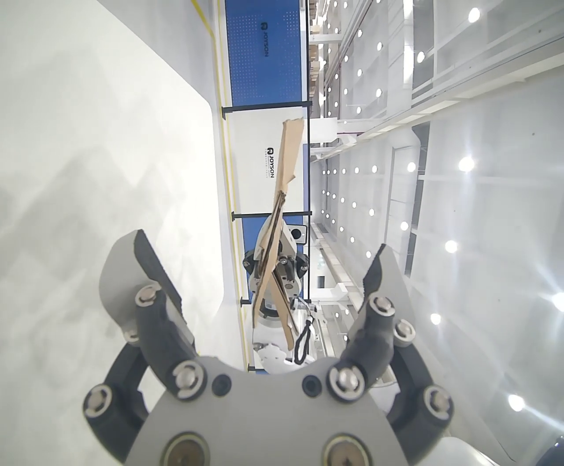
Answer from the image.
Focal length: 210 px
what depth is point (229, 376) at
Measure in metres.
0.06
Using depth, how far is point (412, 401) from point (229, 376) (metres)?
0.06
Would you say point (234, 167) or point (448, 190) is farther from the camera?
point (448, 190)
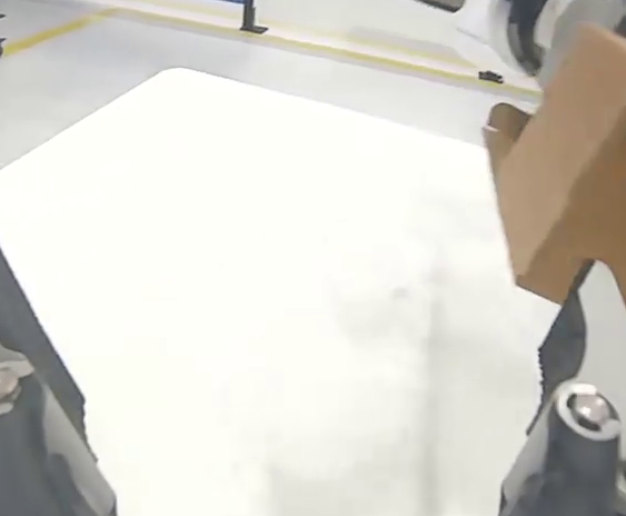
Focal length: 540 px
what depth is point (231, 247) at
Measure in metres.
0.44
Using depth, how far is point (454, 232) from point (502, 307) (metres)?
0.10
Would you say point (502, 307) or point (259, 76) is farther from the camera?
point (259, 76)
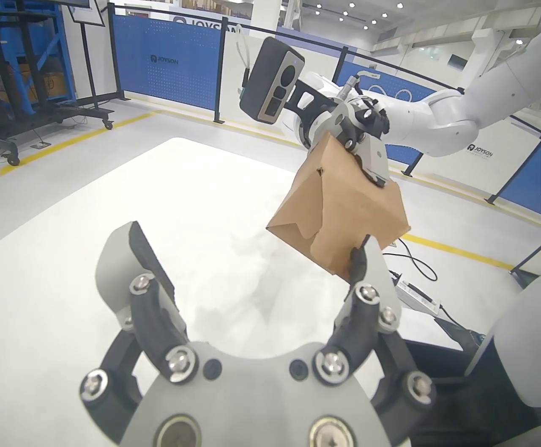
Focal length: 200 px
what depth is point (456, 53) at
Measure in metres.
3.56
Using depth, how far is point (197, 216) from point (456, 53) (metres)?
6.26
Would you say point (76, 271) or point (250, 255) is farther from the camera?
point (250, 255)
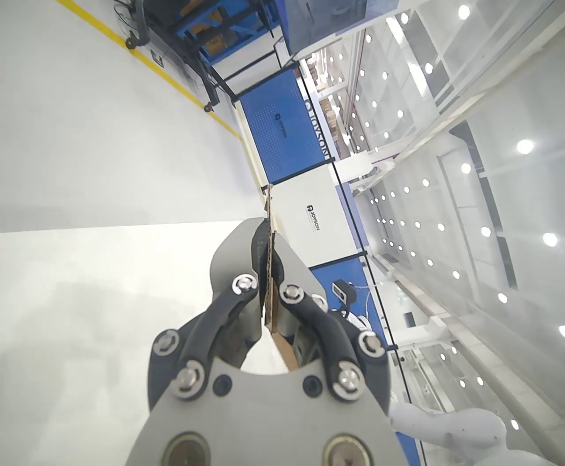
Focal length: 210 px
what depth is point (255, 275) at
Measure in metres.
0.10
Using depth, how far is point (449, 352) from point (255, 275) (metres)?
7.32
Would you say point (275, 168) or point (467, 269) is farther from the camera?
point (467, 269)
